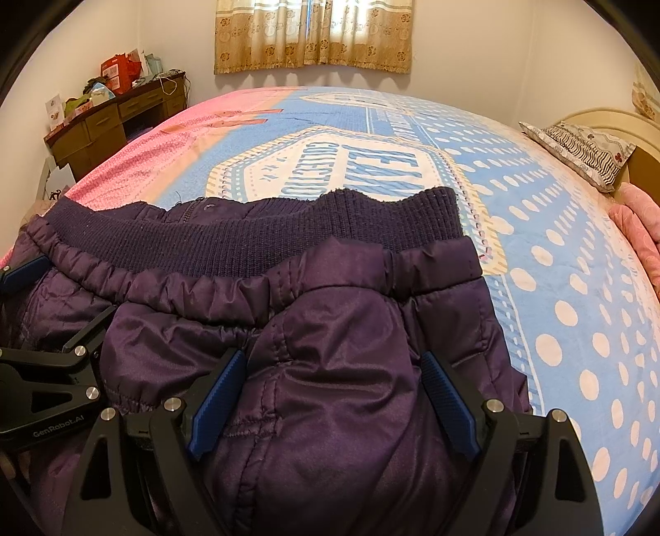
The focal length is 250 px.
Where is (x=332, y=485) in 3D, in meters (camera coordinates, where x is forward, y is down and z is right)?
(0.062, 0.063, 0.000)

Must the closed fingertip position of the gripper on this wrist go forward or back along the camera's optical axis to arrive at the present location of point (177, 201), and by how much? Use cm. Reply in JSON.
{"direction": "forward", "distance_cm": 10.0}

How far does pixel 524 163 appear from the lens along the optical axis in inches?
16.48

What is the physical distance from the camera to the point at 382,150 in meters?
0.33

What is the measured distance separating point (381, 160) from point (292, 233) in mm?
234

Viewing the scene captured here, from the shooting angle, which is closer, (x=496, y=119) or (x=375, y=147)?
(x=375, y=147)

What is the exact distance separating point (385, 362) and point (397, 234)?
6.5 cm

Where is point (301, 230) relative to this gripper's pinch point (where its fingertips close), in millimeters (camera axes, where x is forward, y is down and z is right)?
(1, -64, -17)

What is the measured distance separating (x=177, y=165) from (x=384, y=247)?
339mm

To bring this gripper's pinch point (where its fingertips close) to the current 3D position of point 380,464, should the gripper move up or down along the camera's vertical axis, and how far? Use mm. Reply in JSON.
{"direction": "down", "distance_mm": 22}

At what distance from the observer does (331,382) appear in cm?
8.8

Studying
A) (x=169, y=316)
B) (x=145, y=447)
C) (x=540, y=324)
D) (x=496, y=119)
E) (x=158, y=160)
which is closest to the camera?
(x=145, y=447)

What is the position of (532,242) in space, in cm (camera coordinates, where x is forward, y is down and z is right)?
(21.3, -4.6, 22.0)

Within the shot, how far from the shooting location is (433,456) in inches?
2.71

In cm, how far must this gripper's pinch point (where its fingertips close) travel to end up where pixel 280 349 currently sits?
3.7

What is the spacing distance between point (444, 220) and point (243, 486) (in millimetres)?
145

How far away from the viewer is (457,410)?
69 millimetres

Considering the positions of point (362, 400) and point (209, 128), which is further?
point (209, 128)

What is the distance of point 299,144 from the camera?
1.078 feet

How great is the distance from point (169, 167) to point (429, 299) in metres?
0.38

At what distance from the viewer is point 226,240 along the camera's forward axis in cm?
13.3

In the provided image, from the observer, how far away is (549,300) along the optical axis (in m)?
0.17

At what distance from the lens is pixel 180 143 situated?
34.2 centimetres

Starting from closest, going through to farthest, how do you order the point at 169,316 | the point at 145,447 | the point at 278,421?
1. the point at 145,447
2. the point at 278,421
3. the point at 169,316

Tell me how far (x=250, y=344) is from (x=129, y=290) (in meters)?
0.09

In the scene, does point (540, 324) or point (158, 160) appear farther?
point (158, 160)

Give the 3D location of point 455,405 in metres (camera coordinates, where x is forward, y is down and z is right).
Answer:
(0.072, 0.041, 0.042)
